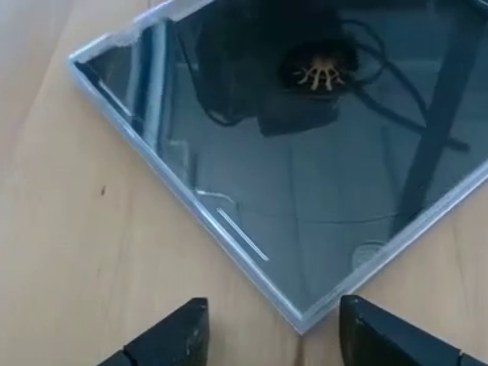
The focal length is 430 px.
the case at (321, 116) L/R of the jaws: right
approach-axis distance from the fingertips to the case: 39 mm
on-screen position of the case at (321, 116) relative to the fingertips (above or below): above
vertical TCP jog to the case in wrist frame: 47 mm up
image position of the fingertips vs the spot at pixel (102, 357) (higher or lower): higher
